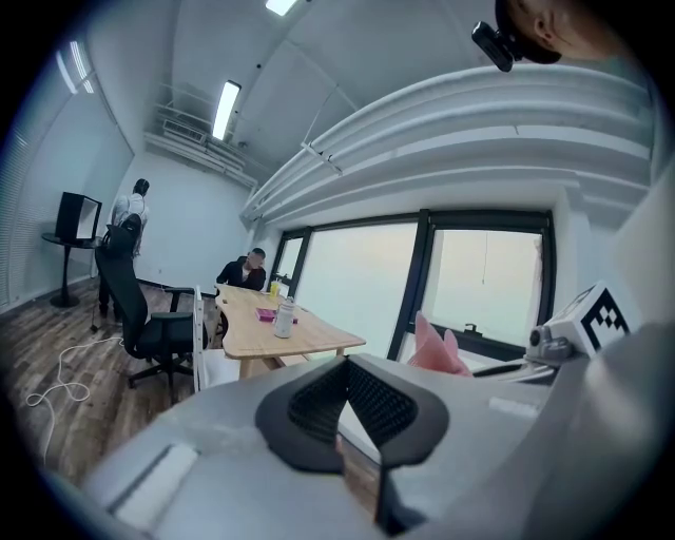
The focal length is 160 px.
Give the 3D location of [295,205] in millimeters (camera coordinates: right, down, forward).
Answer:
(-625, -942, 2124)

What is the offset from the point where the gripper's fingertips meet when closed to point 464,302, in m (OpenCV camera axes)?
(0.792, 0.146, 0.749)

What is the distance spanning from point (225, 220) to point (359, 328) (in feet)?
11.46

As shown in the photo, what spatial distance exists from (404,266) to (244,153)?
3.69m

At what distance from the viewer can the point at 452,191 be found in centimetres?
81.4

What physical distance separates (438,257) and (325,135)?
3.880 feet

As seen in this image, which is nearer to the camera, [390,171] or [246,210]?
[390,171]

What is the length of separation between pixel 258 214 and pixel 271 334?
2.80 meters

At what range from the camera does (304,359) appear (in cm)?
168.4

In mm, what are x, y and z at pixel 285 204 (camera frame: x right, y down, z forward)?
(-812, -1003, 2200)

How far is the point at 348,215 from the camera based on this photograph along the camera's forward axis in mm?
1608

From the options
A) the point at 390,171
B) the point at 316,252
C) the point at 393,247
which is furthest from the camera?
the point at 316,252

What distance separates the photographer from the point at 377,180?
1203mm

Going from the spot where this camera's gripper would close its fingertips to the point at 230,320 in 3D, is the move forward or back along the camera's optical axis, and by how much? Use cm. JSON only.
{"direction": "forward", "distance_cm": 57.2}

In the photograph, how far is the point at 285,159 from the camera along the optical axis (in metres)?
2.64

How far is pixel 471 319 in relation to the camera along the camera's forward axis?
801 millimetres

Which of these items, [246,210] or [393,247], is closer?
[393,247]

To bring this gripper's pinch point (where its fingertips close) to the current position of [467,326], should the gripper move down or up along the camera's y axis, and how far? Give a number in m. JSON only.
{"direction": "down", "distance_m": 0.289}

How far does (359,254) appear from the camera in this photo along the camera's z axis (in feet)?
5.22

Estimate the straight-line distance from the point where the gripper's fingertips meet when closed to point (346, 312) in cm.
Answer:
146.5

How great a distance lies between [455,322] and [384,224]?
3.335ft

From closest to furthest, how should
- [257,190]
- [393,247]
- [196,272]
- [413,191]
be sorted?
1. [413,191]
2. [393,247]
3. [196,272]
4. [257,190]

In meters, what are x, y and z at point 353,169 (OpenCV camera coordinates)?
(0.120, -0.877, 1.226)

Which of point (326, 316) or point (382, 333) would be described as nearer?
point (382, 333)

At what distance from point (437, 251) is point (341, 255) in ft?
3.27

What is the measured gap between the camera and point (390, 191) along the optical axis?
3.518ft

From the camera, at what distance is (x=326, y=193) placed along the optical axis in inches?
65.67
